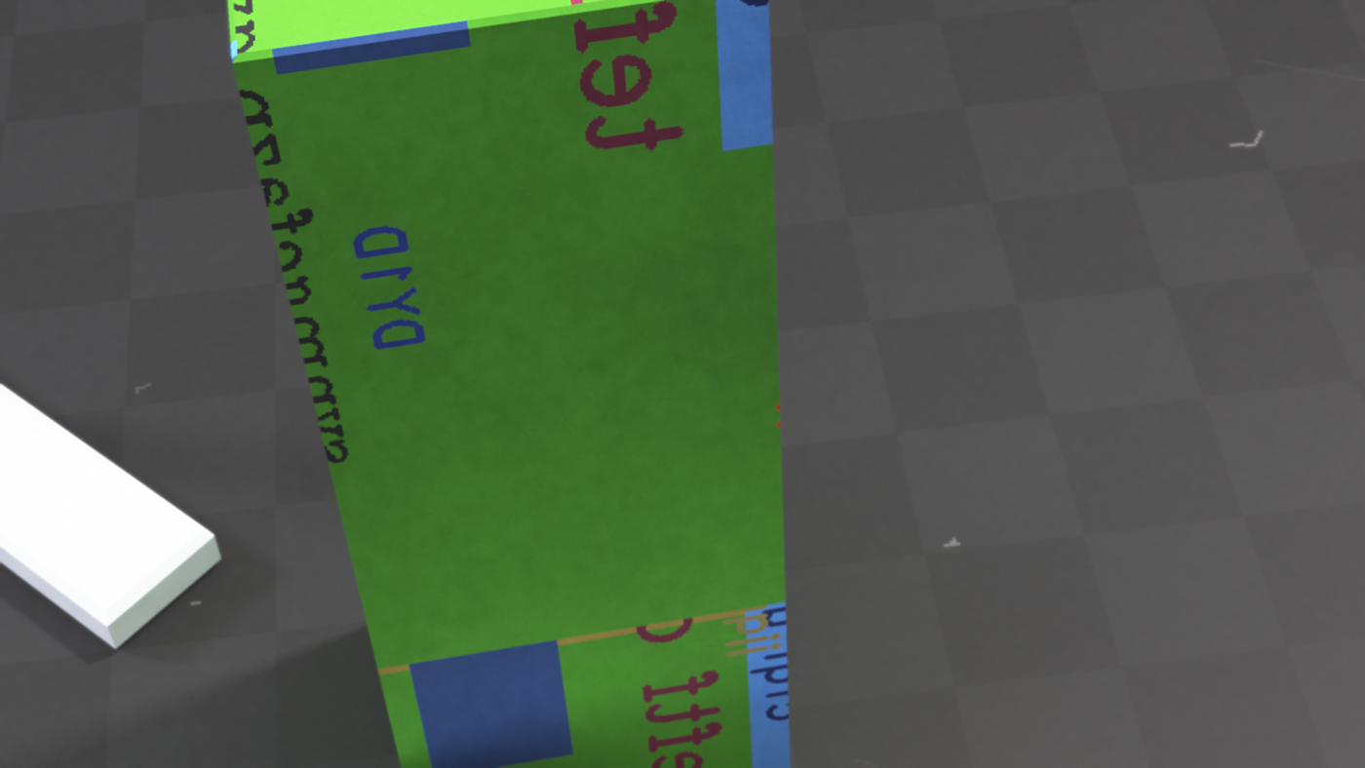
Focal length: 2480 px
[request] What distance is there between the point at (216, 549) and the point at (527, 498) in mm? No need to be exact. Just the number.
[reply] 149
[request] Please report the distance between the lens and the point at (245, 145). Measure in mm. No need to be exact. Just the number.
[reply] 619
[request] Report the depth value at the point at (1167, 188). Measure in mm. No need to be exact. Just the number.
[reply] 593
[request] am i right that the point at (390, 33) is further from camera than the point at (454, 467)
[reply] No.
[request] Compare the depth of the point at (527, 498) and the point at (216, 549). Which is farther?
[reply] point at (216, 549)
[request] From this vantage point, how far off is the point at (763, 591) in mm? No need to be exact. Just the number.
[reply] 427
[request] Straight-line distance, the point at (390, 33) to the point at (1167, 188) in mm? No need to be exact. Just the number.
[reply] 310
